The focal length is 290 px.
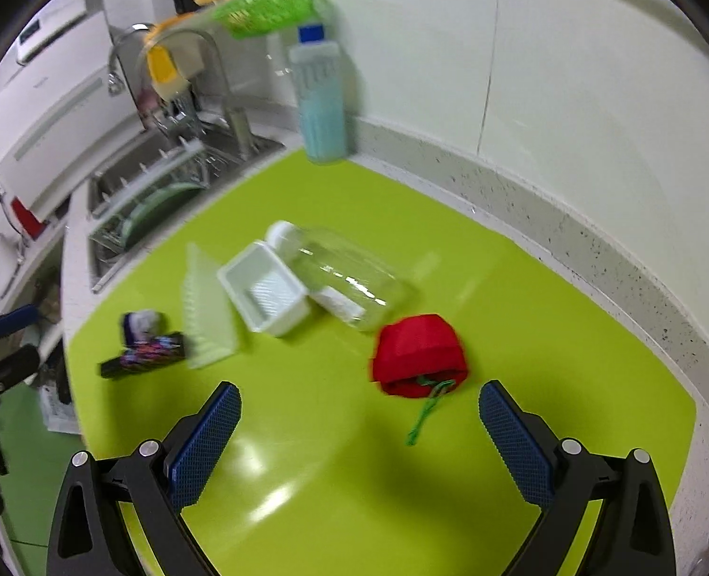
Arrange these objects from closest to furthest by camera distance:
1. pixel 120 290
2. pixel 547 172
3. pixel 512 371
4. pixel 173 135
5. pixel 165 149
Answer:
pixel 512 371 < pixel 547 172 < pixel 120 290 < pixel 173 135 < pixel 165 149

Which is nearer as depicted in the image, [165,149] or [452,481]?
[452,481]

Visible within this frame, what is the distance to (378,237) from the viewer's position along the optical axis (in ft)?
0.994

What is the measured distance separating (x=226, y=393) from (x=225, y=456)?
0.144m

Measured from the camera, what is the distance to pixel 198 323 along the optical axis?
202mm

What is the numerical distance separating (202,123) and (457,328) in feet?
2.540

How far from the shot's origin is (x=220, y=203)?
1.221 feet

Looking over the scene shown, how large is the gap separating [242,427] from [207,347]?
0.085 metres

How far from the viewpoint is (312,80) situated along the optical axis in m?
0.293

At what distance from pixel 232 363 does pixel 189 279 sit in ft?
0.271

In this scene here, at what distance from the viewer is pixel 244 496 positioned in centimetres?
16.9

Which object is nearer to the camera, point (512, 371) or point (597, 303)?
point (512, 371)

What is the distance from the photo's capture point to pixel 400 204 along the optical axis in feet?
1.089

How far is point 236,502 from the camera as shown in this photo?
0.166 meters

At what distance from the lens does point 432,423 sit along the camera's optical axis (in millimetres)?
194

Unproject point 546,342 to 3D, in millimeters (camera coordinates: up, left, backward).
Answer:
(-47, -174, -219)

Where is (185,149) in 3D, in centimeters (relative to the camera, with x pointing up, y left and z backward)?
(19.5, 23.4, -32.2)

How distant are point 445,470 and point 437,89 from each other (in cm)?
36.4

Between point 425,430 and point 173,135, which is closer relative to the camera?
point 425,430

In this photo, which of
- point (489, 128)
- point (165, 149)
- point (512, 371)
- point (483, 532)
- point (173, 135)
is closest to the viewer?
point (483, 532)

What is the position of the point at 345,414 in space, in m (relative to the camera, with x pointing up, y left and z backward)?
(-0.095, 0.007, -0.204)

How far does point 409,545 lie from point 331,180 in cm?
40.3

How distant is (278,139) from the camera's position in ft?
1.558
